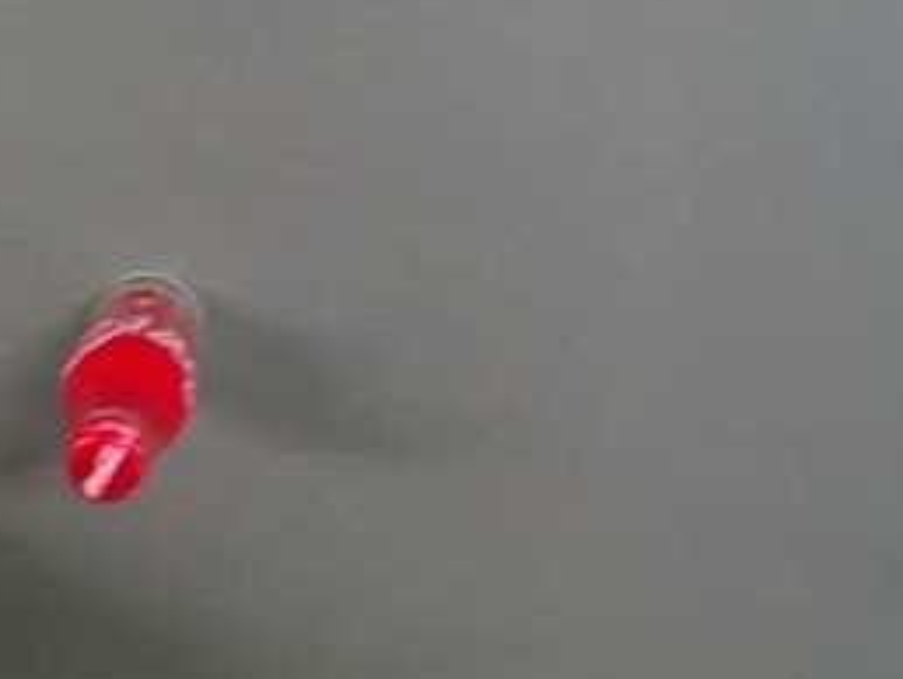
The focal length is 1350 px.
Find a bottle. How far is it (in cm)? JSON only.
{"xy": [131, 376], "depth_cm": 51.2}
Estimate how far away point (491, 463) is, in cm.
66.4
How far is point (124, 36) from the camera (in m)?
0.59
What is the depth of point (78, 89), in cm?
60.1
